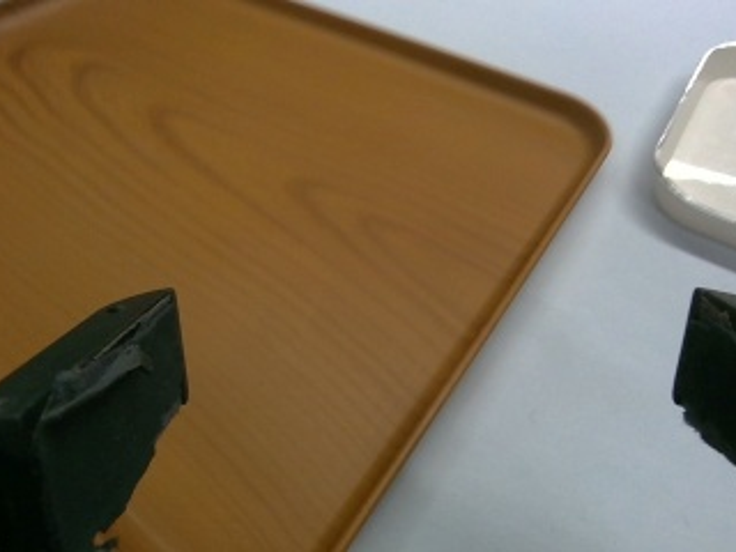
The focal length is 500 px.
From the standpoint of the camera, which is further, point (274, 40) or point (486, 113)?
point (274, 40)

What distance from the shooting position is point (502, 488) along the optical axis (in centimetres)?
15.2

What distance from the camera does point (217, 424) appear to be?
166mm

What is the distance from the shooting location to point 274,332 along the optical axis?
186 millimetres

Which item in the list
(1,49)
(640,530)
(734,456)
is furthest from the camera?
(1,49)

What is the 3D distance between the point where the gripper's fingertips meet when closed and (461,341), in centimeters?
7.4

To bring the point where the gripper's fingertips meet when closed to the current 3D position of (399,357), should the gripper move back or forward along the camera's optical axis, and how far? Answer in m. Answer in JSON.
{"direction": "forward", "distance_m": 0.066}

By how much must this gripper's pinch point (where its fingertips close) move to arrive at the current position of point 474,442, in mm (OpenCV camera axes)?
(22, 48, 48)

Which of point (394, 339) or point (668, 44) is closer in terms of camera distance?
point (394, 339)

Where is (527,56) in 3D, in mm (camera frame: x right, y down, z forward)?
(97, -133, 298)

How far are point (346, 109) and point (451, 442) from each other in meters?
0.18

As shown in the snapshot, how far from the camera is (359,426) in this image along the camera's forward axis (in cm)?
16.3

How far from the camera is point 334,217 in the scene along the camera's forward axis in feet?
0.72

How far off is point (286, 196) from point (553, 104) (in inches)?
5.69

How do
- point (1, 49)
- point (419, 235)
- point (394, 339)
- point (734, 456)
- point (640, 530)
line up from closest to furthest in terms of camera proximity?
1. point (734, 456)
2. point (640, 530)
3. point (394, 339)
4. point (419, 235)
5. point (1, 49)

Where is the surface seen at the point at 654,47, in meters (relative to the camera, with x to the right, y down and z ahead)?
(0.178, -0.142, 0.303)

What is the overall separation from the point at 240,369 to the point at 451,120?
16.4 centimetres

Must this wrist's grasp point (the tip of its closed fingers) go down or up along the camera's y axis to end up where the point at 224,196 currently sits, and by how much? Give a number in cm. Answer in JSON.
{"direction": "up", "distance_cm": 4.2}

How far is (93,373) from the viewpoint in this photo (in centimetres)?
6.5

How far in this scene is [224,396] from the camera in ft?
0.56

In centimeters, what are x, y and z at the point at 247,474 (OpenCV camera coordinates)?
(-3.7, 6.2, 15.6)

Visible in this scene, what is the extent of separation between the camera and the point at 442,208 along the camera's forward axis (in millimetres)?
220

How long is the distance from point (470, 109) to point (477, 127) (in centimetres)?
1.6

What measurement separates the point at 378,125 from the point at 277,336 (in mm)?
128

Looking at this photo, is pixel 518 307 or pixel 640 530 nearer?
pixel 640 530

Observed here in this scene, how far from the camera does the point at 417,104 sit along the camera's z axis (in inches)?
10.44

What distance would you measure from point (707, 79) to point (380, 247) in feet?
0.71
